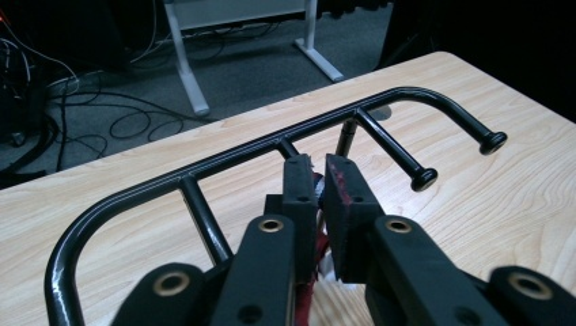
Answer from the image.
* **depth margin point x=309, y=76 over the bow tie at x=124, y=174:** Not found.
